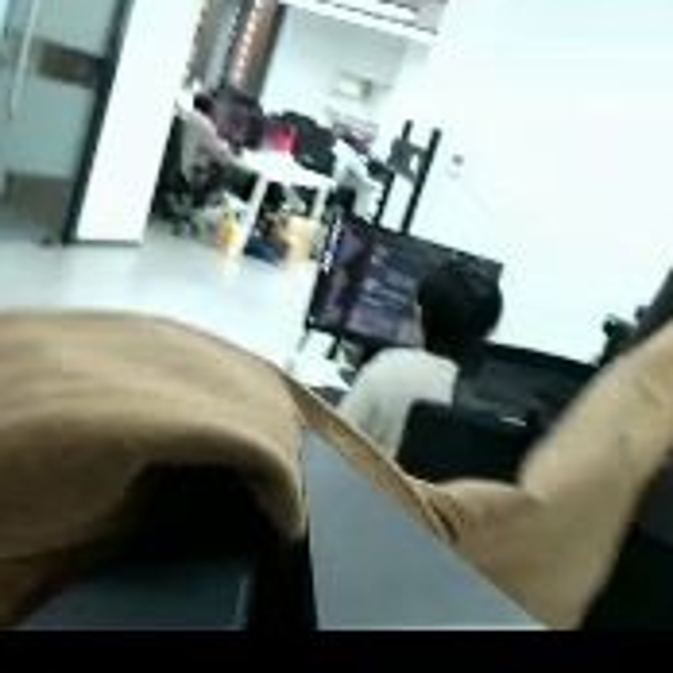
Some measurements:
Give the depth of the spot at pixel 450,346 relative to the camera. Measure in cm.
220.1 cm
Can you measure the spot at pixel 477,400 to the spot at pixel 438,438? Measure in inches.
4.6 in
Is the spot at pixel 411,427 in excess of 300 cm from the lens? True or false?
false
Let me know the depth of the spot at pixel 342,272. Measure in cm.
279.3 cm
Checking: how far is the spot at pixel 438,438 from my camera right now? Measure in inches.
73.4 in
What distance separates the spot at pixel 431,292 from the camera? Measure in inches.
87.9 in
